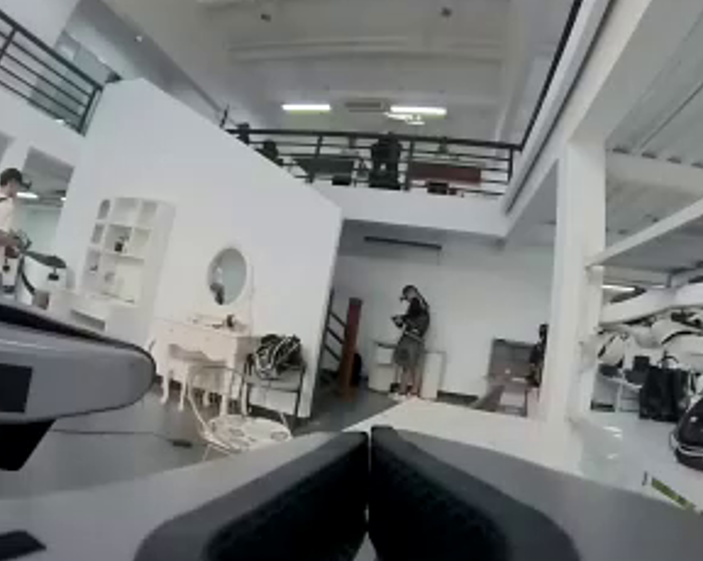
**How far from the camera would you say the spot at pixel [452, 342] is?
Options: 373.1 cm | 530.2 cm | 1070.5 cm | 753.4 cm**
530.2 cm

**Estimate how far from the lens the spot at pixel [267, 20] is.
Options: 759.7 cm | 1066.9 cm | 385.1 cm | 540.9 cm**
540.9 cm

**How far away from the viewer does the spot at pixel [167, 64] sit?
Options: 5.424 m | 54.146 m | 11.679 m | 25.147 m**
5.424 m

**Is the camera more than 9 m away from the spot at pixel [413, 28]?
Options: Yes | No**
No

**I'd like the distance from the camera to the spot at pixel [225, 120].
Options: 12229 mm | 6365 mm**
6365 mm

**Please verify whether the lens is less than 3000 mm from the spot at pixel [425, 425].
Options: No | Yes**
Yes

